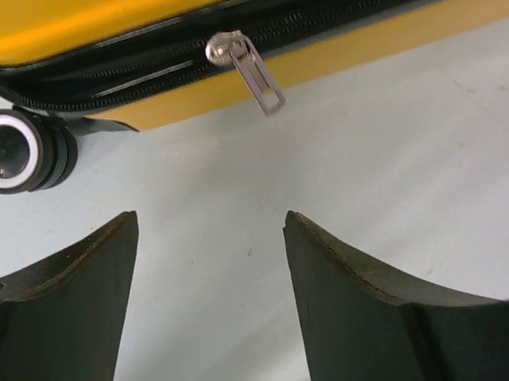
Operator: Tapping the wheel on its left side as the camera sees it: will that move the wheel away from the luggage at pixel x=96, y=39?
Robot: no
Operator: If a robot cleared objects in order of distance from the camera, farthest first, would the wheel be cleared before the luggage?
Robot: yes
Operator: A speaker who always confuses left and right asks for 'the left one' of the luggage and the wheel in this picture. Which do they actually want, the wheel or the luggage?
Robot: the luggage
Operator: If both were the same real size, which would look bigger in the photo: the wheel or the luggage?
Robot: the luggage
